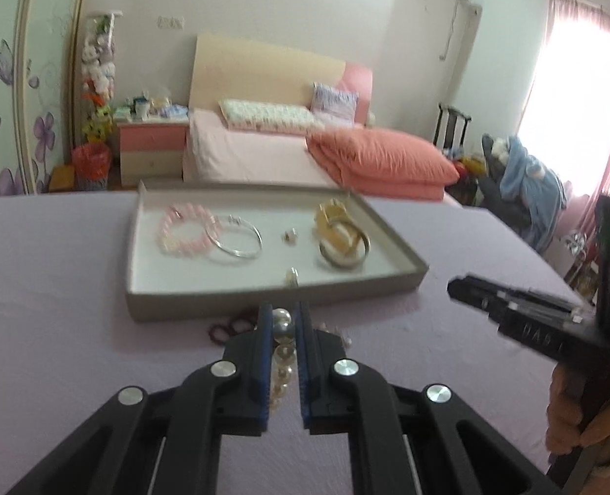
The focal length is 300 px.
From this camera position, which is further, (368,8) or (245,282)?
(368,8)

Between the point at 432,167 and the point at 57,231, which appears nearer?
the point at 57,231

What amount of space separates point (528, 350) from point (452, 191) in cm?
242.7

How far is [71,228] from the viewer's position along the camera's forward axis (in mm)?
287

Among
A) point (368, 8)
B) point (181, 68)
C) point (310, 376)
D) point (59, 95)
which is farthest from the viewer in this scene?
point (368, 8)

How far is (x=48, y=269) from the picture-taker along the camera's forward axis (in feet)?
0.752

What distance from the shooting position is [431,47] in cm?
232.8

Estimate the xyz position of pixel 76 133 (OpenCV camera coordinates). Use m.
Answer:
(-1.593, -0.795, 1.551)

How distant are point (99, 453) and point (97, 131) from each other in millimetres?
2116

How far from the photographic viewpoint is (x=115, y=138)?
1617 mm

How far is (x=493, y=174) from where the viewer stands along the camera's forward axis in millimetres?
1931

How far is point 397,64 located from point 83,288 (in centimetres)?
292.5

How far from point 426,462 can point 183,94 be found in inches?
89.78

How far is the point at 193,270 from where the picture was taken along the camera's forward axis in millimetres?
294

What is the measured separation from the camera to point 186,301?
0.230m

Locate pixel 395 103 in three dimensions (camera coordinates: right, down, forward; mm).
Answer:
(894, -1371, 2578)

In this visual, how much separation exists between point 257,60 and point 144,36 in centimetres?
84.3

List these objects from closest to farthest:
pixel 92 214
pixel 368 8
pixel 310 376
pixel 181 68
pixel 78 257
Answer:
pixel 310 376 < pixel 78 257 < pixel 92 214 < pixel 181 68 < pixel 368 8

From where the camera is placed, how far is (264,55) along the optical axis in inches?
72.00

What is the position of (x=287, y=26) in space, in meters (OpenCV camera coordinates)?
(-0.099, -1.637, 1.799)

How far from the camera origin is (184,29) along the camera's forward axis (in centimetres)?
152.7

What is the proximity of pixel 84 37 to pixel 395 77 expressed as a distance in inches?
101.45

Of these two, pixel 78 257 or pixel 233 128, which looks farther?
pixel 233 128
